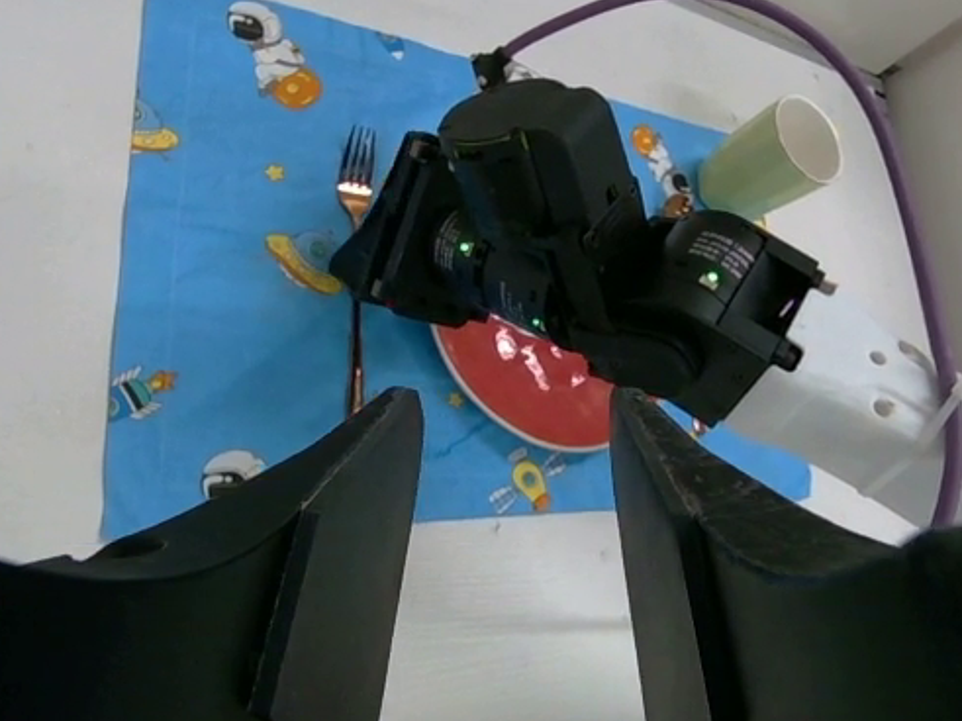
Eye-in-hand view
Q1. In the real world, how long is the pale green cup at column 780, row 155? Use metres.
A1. 0.127 metres

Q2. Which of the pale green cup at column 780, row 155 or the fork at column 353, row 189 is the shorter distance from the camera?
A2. The fork

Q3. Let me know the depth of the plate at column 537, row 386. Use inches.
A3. 21.5 inches

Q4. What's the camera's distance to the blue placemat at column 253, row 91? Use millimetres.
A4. 509 millimetres

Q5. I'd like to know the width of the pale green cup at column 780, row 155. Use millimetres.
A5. 77 millimetres

